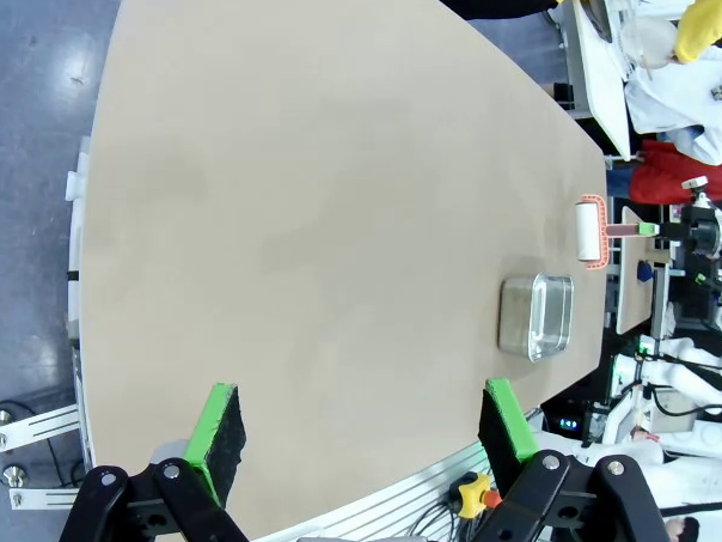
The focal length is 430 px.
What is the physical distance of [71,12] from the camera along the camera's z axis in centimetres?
81.3

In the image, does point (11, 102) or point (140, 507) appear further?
point (11, 102)

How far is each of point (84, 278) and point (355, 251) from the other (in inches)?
9.29

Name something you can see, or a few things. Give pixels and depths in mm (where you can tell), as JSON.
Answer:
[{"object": "roller", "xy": [589, 232], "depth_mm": 706}, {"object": "pan", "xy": [537, 316]}]

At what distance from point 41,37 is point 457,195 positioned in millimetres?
1088

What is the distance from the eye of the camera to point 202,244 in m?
0.293

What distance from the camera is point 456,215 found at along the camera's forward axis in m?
0.515

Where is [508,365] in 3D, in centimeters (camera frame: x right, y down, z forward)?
(22.9, 14.6, 63.6)

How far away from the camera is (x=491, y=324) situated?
23.20 inches

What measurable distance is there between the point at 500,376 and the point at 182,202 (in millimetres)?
516

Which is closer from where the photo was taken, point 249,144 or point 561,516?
point 561,516

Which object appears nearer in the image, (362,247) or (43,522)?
(362,247)

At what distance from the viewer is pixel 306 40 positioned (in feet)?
1.141

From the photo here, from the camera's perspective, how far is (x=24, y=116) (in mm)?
778

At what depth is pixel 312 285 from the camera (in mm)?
364

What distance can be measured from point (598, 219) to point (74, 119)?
47.01 inches

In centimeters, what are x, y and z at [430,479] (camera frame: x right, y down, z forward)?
(13.6, 40.0, 76.5)

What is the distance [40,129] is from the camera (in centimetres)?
81.3
